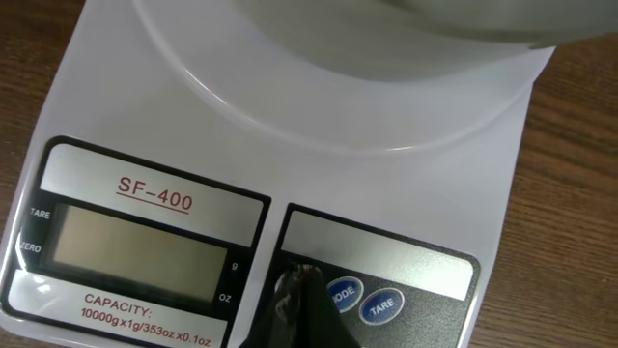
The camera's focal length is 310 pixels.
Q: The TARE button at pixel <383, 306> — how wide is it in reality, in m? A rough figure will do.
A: Somewhere near 0.01m.
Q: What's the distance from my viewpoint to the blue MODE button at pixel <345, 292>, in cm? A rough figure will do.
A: 10cm from the camera.
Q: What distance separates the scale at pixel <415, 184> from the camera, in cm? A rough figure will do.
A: 11cm from the camera.
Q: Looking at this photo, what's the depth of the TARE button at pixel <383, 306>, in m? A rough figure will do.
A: Roughly 0.10m from the viewpoint.
